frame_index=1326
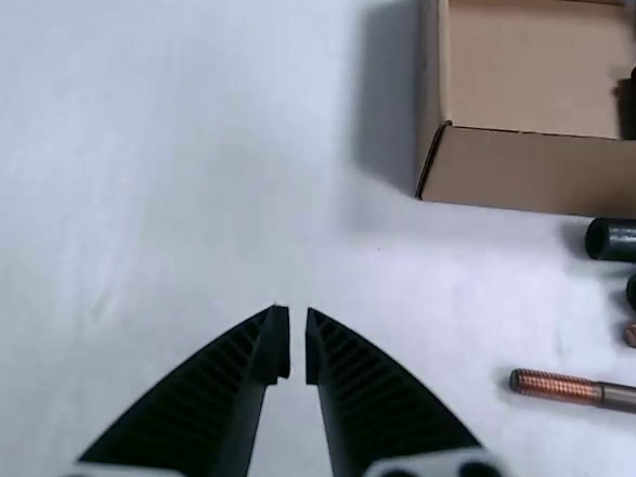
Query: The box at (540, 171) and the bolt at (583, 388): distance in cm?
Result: 8.3
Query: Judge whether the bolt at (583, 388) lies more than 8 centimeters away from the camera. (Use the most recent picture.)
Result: Yes.
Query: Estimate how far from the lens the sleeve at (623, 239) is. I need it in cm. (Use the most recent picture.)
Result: 19.7
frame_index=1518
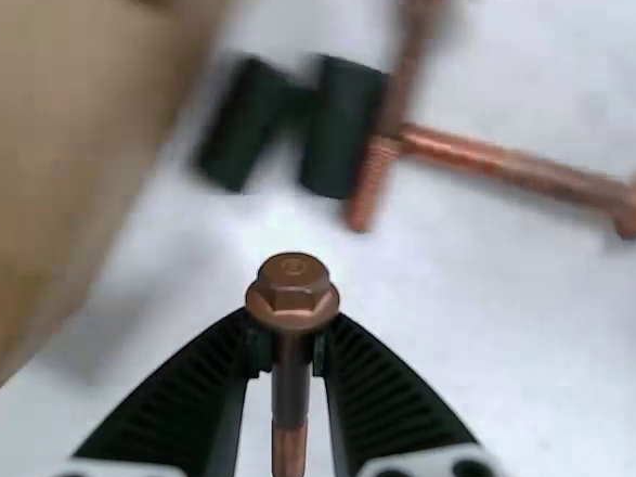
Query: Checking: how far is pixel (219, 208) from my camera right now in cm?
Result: 16.5
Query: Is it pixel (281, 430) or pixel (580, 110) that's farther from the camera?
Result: pixel (580, 110)
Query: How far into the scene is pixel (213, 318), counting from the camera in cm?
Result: 17.9
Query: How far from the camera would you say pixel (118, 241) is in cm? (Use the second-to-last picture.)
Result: 21.4
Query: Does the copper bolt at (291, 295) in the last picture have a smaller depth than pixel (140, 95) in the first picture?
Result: Yes.
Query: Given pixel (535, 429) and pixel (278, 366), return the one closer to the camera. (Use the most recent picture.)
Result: pixel (278, 366)
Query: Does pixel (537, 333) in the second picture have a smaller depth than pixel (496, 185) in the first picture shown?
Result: Yes.
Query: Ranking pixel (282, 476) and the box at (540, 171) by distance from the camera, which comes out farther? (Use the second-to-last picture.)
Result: box at (540, 171)
